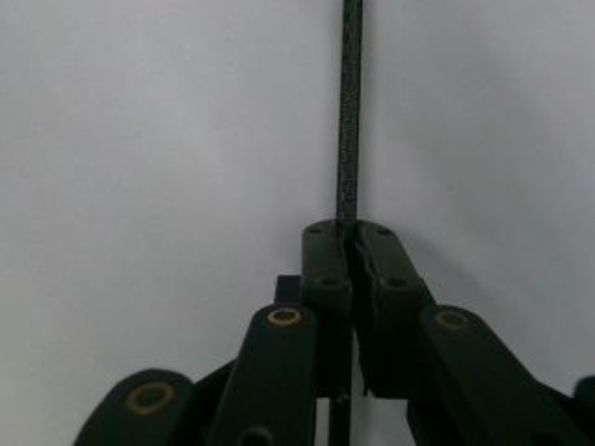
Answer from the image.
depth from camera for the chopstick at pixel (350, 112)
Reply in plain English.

Looks like 106 mm.

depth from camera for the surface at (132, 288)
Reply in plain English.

Looks like 114 mm.

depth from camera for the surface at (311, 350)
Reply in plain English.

Looks like 61 mm.

